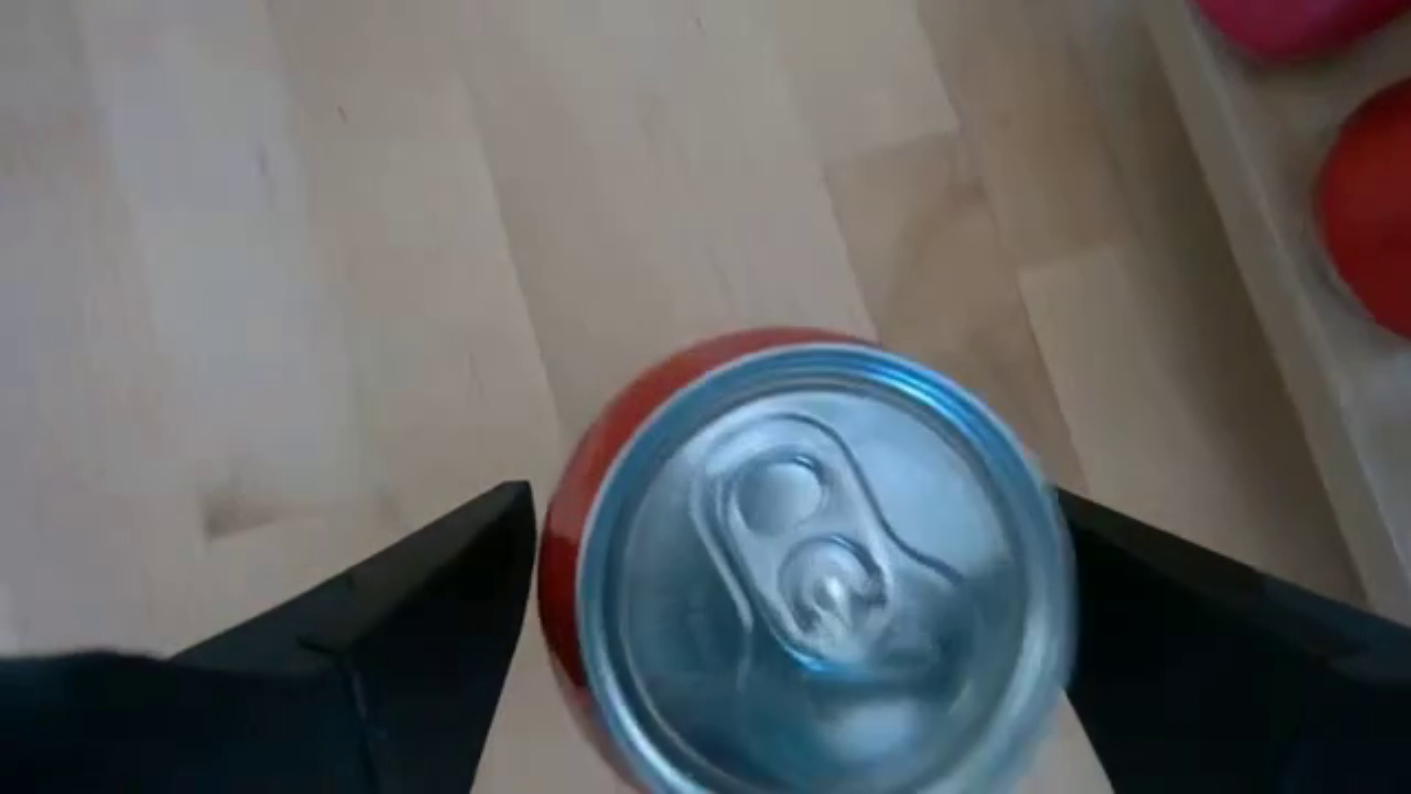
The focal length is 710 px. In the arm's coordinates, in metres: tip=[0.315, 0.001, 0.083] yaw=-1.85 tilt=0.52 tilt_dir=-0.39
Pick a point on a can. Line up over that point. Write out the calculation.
Can: pixel (805, 559)
Spot straight below the gripper: (768, 518)
Gap right in the image ≈ 0.000 m
Gap up in the image ≈ -0.004 m
Image right, in the arm's axes = (cos(yaw), sin(yaw)) = (cos(-1.85), sin(-1.85)) = (-0.276, -0.961)
Image up, in the arm's axes = (-sin(yaw), cos(yaw)) = (0.961, -0.276)
Move = gap right × image right + gap up × image up = 0.000 × (-0.276, -0.961) + (-0.004) × (0.961, -0.276) = (-0.004, 0.001) m
Goal = tip + move = (0.315, 0.001) + (-0.004, 0.001) = (0.311, 0.002) m
Distance to move = √((-0.004)² + 0.001²) = 0.004 m
Lined up before the move (within 0.02 m)? 0.004 < 0.02, so yes
